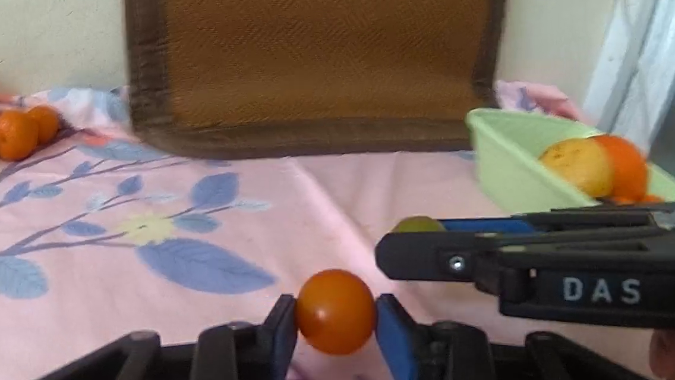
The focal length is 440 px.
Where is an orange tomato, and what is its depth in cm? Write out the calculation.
Location: (333, 304)
Opposite edges: (336, 269), (336, 354)
Apparent size = 354 - 269 = 85 px
Actual size ≈ 2.9 cm
Depth = focal length * actual size / apparent size = 440 * 2.9 / 85 = 15.0 cm
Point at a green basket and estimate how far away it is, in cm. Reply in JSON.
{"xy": [528, 188], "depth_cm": 28.0}
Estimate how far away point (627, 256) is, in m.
0.087
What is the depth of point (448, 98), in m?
0.462
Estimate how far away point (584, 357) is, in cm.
8.3
